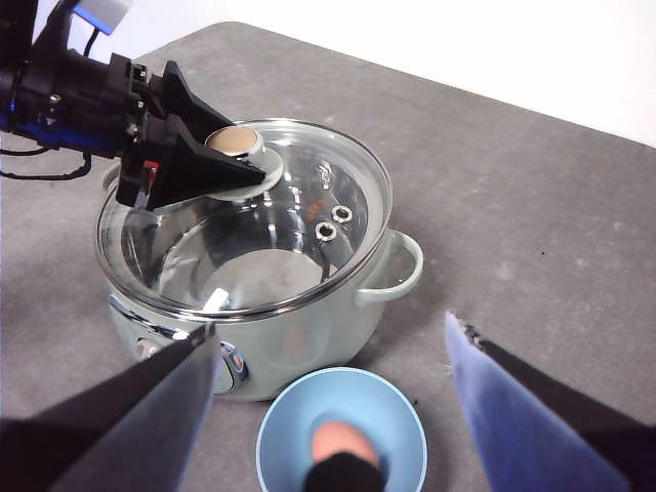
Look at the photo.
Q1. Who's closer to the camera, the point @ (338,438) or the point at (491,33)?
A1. the point @ (338,438)

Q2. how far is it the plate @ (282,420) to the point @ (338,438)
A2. approx. 4.5 centimetres

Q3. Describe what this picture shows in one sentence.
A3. A black robot gripper is at the knob of a clear lid on a pale green pot, with a light blue dish holding a reddish-brown rounded object in front of it on a grey surface.

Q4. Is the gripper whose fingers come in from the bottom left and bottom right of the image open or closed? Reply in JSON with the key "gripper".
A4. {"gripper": "open"}

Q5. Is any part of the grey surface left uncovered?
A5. Yes, much of the grey surface is bare.

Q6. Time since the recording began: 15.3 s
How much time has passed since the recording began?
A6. 15.3 seconds have passed since the recording began.

